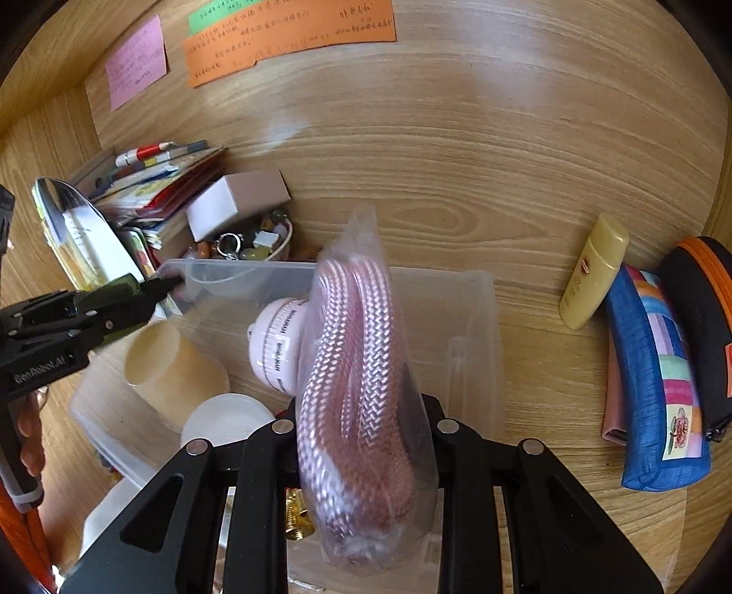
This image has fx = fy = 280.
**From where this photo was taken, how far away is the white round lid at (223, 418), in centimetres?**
14.1 centimetres

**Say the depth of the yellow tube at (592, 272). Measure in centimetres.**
16.1 centimetres

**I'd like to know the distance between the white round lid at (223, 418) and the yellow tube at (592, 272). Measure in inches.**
10.7 inches

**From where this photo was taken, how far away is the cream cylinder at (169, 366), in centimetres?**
13.4 centimetres

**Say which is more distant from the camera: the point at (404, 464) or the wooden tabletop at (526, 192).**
the wooden tabletop at (526, 192)

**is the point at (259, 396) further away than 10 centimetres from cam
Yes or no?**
yes

